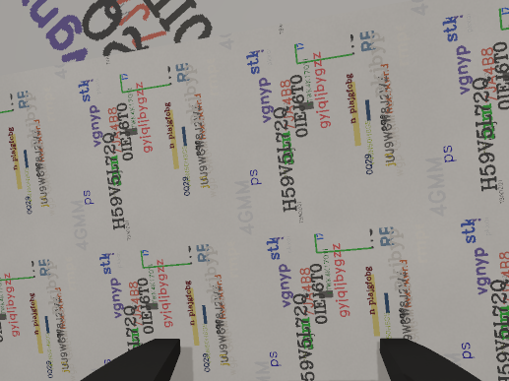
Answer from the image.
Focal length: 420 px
How far off is the sheet of paper seen at 295,216 from the fingertips in each gripper direction?
A. 0.5 cm right / 3.9 cm down / 1.6 cm forward
B. 0.5 cm right / 3.9 cm up / 1.6 cm forward
B
Is the spot at pixel 350,20 on the gripper's right or left side?
A. left
B. right
B
Camera view: the spot at pixel 384,95 left or right of the gripper?
A. left
B. right
B
How far away from the viewer does the spot at pixel 384,95 sit?
A. 7.2 cm
B. 3.9 cm
C. 13.4 cm
C
